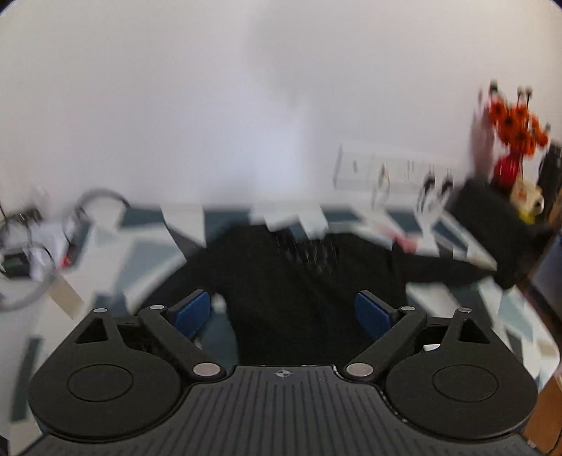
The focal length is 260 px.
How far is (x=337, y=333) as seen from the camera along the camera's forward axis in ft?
1.101

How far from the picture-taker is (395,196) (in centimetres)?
65.1

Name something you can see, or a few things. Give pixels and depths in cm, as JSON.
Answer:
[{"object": "black knitted long-sleeved garment", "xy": [302, 291], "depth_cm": 38.3}]

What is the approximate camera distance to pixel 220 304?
35.2 cm

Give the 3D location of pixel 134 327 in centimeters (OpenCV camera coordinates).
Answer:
(-5.5, 3.5, 8.2)

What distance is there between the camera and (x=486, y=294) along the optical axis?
427 millimetres

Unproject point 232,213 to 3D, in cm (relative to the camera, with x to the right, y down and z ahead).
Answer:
(-10.4, -3.9, 54.9)

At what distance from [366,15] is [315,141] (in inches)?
12.06

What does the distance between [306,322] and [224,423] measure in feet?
1.041

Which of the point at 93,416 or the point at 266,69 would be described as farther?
the point at 266,69

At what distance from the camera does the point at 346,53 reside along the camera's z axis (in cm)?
42.3

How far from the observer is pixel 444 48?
1.402 feet

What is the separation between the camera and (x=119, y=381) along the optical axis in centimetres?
4.9

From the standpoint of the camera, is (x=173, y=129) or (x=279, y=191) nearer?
(x=173, y=129)

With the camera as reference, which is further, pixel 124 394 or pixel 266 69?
pixel 266 69

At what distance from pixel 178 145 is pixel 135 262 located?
23.9 centimetres

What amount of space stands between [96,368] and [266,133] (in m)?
0.500

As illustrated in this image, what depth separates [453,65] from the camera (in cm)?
45.7
